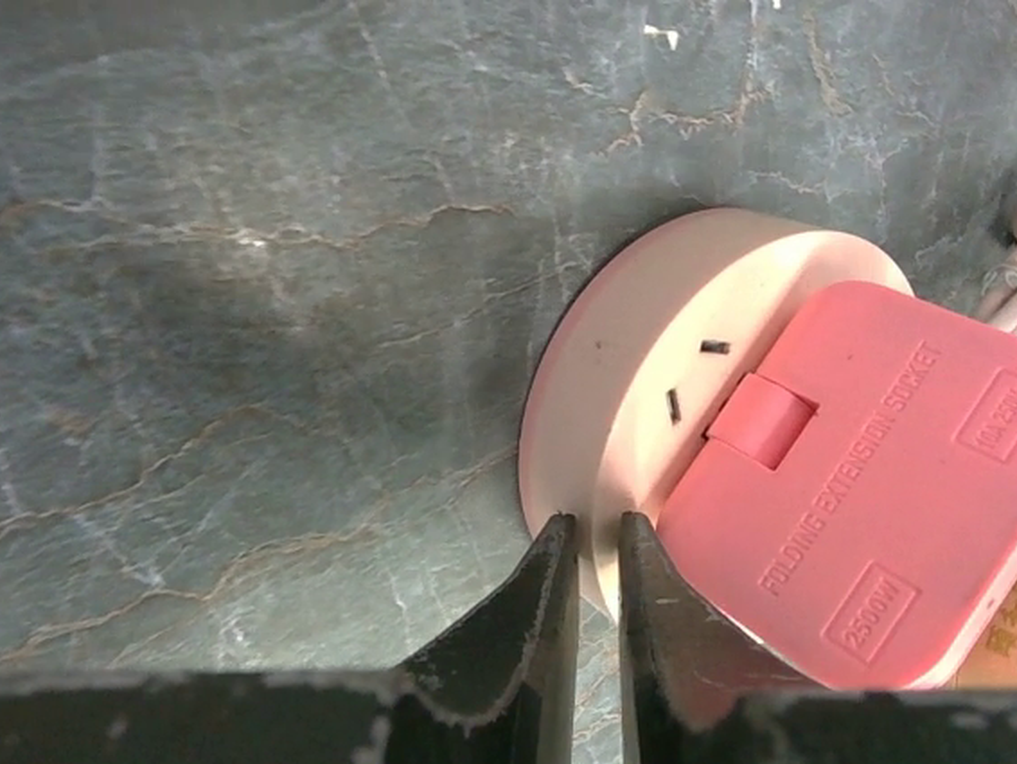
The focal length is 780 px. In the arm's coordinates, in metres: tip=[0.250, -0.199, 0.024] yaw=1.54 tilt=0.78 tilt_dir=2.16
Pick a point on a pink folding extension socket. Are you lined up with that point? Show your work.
Pink folding extension socket: at (879, 480)
Going straight down, the gripper lands at: (526, 485)
Offset right in the image ≈ 0.033 m
Offset up in the image ≈ 0.015 m
Image right, in the arm's axes = (cos(yaw), sin(yaw)) = (cos(1.54), sin(1.54)) = (0.031, 1.000)
Image up, in the arm's axes = (-sin(yaw), cos(yaw)) = (-1.000, 0.031)
Move = offset right * image right + offset up * image up = 0.033 * (0.031, 1.000) + 0.015 * (-1.000, 0.031) = (-0.014, 0.033) m
New position = tip + move = (0.250, -0.199) + (-0.014, 0.033) = (0.236, -0.166) m
Distance to move = sqrt((-0.014)^2 + 0.033^2) = 0.036 m
Lined up (within 0.02 m)? 0.036 >= 0.02, so no
